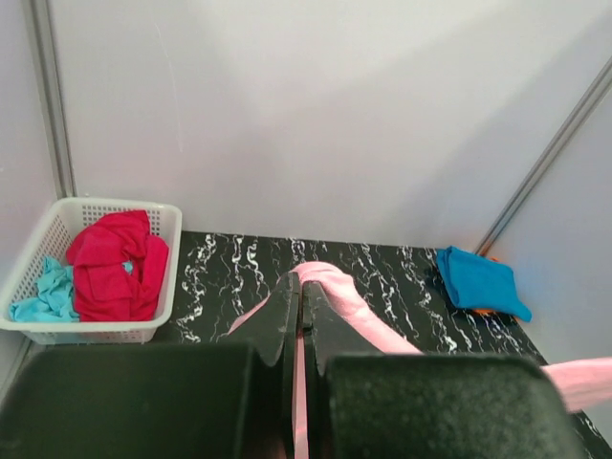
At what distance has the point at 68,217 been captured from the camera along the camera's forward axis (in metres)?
0.801

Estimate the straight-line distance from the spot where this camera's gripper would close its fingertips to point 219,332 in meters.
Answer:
0.664

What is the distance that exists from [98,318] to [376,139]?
697 mm

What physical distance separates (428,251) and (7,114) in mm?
1077

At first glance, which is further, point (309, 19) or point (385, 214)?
point (385, 214)

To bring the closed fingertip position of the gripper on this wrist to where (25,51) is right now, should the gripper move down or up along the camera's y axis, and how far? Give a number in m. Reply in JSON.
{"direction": "up", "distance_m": 0.316}

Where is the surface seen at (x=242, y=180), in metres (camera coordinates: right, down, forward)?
(-0.157, -0.128, 0.901)

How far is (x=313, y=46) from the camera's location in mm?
729

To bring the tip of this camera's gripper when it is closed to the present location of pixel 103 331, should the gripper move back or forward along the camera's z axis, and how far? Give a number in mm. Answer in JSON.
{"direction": "forward", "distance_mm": 451}

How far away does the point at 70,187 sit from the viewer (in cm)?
81.2

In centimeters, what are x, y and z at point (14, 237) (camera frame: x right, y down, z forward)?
(-49.9, 0.8, 62.9)

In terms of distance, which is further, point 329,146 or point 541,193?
point 541,193

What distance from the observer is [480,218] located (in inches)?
45.51

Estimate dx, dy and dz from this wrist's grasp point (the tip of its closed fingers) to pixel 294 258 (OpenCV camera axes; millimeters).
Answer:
(-34, 49, 846)

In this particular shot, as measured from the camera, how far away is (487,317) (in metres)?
1.012

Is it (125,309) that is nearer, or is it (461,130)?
(125,309)

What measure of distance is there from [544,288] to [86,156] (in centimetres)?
119.4

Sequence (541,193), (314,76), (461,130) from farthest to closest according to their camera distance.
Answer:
1. (541,193)
2. (461,130)
3. (314,76)

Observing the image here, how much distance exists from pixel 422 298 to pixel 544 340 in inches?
13.63

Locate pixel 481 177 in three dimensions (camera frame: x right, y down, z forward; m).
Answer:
(0.490, -0.157, 1.045)

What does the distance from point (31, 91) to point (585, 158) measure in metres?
1.219

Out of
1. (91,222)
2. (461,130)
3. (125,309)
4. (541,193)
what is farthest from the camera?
(541,193)

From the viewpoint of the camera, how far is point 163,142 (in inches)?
31.45

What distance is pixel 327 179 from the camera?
0.948m

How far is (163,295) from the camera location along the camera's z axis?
69.6 centimetres

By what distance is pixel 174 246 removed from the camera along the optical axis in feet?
2.521
